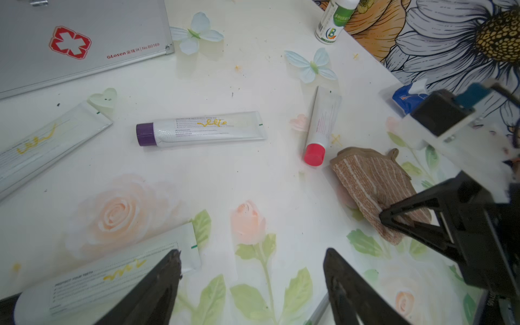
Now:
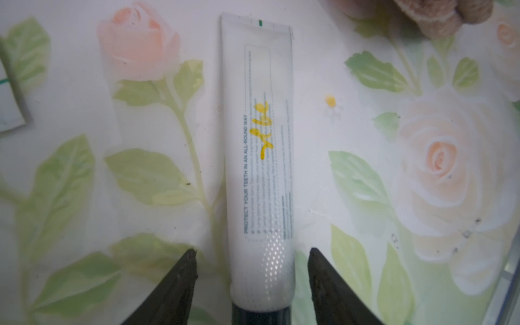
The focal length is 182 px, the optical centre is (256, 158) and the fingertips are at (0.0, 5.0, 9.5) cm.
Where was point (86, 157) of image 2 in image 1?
[222, 287]
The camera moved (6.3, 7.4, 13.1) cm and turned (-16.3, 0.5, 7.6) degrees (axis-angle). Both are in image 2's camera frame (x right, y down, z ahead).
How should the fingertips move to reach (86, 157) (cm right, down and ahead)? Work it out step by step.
In image 1: (222, 287)
Lens distortion: small
Corrected for the turn = (222, 287) rotated by (16.3, -0.5, -7.6) degrees = (237, 224)
Disparity in x = 237 - 86 = 151 px
Pixels from centre = 237 - 256 = -19 px
Depth = (focal length * move right - pixels from centre * move ahead) / disparity = (182 * 6.3 - (-19) * 13.1) / 151 = (1146.6 - (-248.9)) / 151 = 1395.5 / 151 = 9.2 cm
Right of the camera = (x - centre x) * depth / focal length = (86 - 256) * 9.2 / 182 = -8.6 cm
Down from the camera = (y - centre y) * depth / focal length = (157 - 158) * 9.2 / 182 = -0.1 cm
From the fingertips = (right, down, depth) - fingertips = (-8.6, -0.1, 9.2) - (0.0, 5.0, 9.5) = (-8.6, -5.1, -0.3) cm
Would the fingertips close on that exact spot? no
